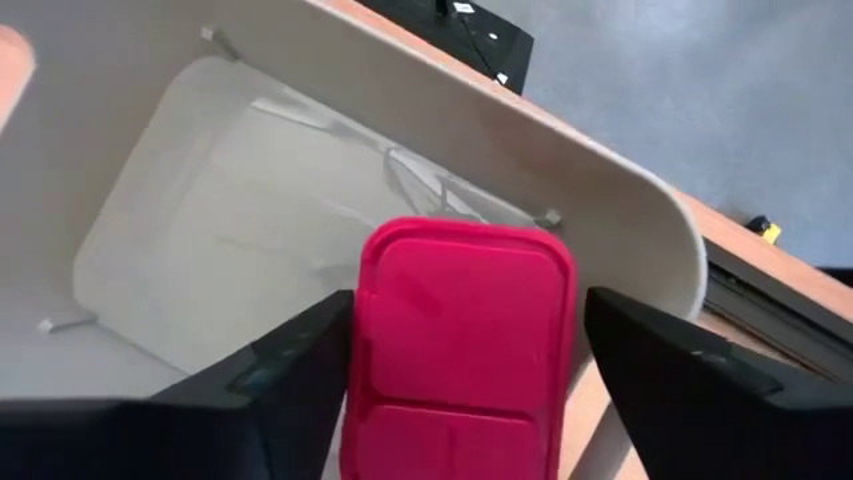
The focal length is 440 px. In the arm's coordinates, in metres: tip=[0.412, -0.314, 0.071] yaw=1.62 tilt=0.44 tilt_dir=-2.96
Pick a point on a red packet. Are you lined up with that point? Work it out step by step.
Red packet: at (461, 350)
Where the gripper would land: (469, 315)
Offset right in the image: about -0.002 m
Offset up in the image: about -0.006 m
Image right, in the arm's axes = (cos(yaw), sin(yaw)) = (cos(1.62), sin(1.62)) = (-0.049, 0.999)
Image up, in the arm's axes = (-sin(yaw), cos(yaw)) = (-0.999, -0.049)
Move = offset right * image right + offset up * image up = -0.002 * (-0.049, 0.999) + (-0.006) * (-0.999, -0.049) = (0.006, -0.002) m
New position = tip + move = (0.412, -0.314) + (0.006, -0.002) = (0.418, -0.316) m
Length of the move = sqrt(0.006^2 + (-0.002)^2) = 0.006 m
Lined up (within 0.02 m)? 0.006 < 0.02, so yes
